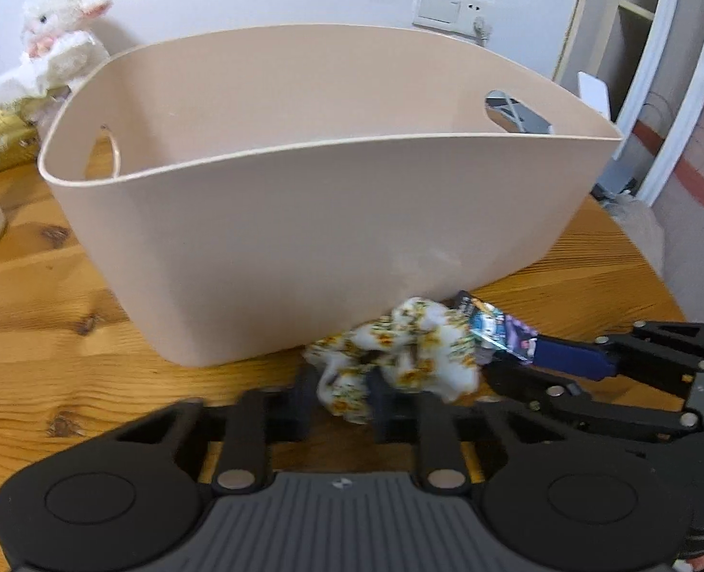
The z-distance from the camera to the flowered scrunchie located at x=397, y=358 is 5.8 in.
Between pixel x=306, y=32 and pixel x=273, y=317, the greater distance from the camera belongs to pixel x=306, y=32.
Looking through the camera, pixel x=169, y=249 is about 3.4 in away.
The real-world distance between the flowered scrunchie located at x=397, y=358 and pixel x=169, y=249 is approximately 3.9 in.
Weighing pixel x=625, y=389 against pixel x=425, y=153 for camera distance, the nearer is pixel x=425, y=153.
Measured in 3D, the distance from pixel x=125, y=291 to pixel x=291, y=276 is 2.2 in.
